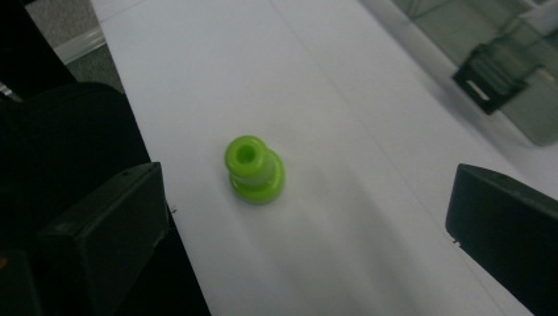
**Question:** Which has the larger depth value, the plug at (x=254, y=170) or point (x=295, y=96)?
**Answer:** point (x=295, y=96)

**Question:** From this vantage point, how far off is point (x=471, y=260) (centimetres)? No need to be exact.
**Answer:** 12 cm

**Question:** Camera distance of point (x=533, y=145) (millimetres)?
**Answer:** 137 mm

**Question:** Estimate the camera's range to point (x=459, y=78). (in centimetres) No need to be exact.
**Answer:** 14 cm

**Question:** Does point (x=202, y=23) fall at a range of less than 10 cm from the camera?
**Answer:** no

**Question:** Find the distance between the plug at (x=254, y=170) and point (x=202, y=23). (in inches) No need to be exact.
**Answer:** 5 in

